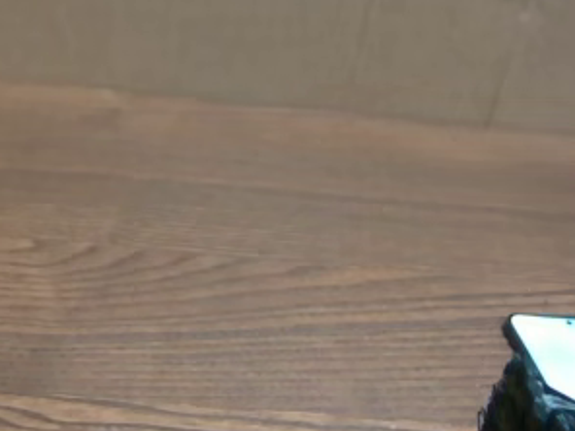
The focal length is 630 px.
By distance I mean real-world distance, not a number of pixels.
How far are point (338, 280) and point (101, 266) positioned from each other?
0.487 ft

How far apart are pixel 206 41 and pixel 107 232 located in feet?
0.85

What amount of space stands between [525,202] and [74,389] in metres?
0.39

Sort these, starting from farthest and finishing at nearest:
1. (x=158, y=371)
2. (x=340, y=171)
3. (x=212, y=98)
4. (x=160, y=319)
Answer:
1. (x=212, y=98)
2. (x=340, y=171)
3. (x=160, y=319)
4. (x=158, y=371)

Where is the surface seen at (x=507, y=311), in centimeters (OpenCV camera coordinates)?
(13.4, 5.9, 41.5)

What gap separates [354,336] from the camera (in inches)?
14.52

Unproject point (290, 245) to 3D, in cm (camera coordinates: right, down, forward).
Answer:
(0.0, 2.0, 43.1)

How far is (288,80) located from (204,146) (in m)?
0.14

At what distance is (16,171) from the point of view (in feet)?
1.47

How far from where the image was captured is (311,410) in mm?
318

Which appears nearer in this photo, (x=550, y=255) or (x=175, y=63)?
(x=550, y=255)

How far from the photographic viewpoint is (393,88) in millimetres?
642

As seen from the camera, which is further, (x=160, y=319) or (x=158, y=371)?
(x=160, y=319)

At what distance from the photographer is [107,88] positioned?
60.1 cm

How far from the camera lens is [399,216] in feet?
1.60

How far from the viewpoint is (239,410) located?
30.9 centimetres

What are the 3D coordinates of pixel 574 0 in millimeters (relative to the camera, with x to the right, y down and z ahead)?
(264, -201, 617)

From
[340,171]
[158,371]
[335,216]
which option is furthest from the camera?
[340,171]

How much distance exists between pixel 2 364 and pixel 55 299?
5.3 centimetres

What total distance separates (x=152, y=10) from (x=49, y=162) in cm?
19.1

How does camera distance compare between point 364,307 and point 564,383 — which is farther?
point 364,307

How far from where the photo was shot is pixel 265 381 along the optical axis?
0.33m

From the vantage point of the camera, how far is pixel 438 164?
1.896ft
